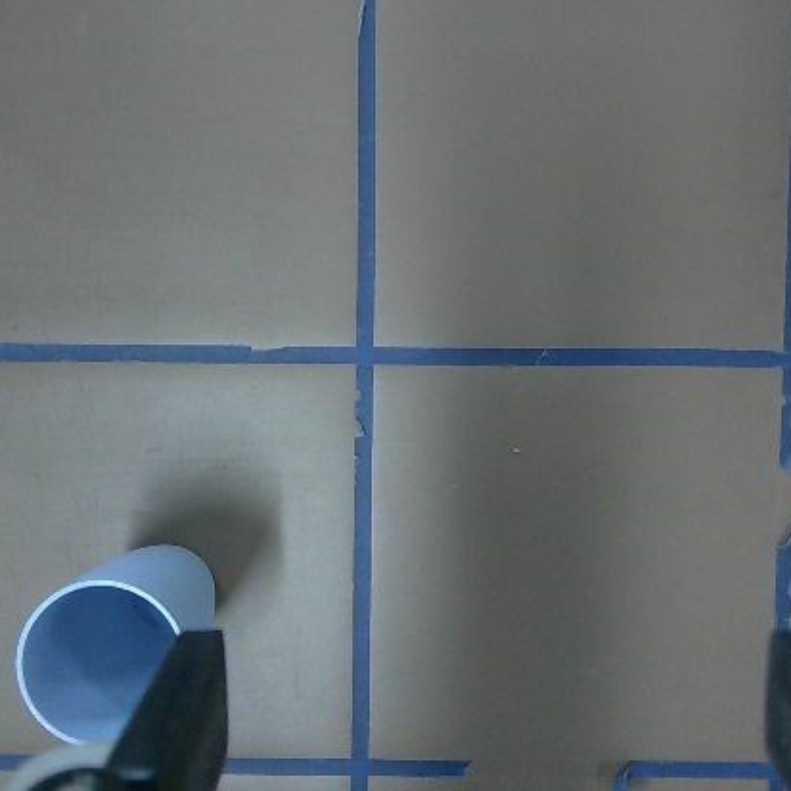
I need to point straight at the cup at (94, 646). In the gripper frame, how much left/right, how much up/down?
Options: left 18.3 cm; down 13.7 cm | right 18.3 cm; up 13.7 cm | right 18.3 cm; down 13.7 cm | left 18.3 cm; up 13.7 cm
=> left 18.3 cm; down 13.7 cm
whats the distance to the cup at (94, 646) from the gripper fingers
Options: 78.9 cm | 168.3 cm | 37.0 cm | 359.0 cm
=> 37.0 cm
